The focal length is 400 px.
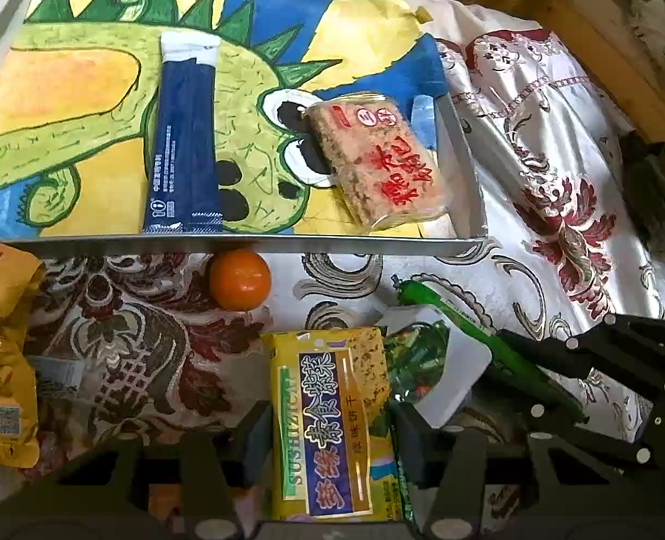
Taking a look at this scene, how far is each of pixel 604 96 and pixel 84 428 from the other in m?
0.580

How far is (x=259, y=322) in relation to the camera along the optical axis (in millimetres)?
214

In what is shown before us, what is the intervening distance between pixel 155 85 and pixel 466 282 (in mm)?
256

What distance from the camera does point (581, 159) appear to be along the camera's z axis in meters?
0.332

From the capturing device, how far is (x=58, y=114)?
0.204 metres

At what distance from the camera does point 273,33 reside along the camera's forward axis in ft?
0.961

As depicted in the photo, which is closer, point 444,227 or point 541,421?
point 541,421

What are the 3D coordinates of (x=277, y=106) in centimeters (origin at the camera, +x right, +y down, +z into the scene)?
(-3.9, -11.8, 27.1)

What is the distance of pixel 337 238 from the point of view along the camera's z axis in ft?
0.717

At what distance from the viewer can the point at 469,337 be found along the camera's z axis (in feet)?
0.656

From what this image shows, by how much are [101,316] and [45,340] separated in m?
0.032

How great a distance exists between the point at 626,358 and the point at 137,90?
1.101 feet

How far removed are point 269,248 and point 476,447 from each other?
164 mm

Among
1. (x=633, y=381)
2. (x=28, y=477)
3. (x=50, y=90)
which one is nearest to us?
(x=28, y=477)

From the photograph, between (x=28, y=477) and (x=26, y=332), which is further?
(x=26, y=332)

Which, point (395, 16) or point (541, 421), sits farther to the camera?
point (395, 16)

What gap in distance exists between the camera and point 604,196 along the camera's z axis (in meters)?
0.330

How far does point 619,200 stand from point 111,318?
0.431 metres

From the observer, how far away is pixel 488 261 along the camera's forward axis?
0.285m

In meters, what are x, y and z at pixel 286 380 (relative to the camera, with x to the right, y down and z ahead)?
(-0.018, 0.043, 0.154)

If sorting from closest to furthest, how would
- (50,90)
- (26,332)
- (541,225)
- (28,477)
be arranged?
(28,477) < (26,332) < (50,90) < (541,225)

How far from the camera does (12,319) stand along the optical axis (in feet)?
0.436

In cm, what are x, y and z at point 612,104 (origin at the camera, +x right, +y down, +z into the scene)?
(33.6, -21.3, 37.4)
